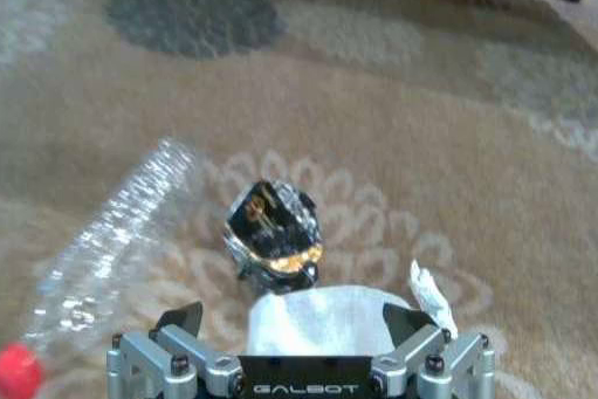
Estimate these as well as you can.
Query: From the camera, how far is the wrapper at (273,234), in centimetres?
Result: 35.7 centimetres, roughly.
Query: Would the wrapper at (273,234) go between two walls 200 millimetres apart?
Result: Yep
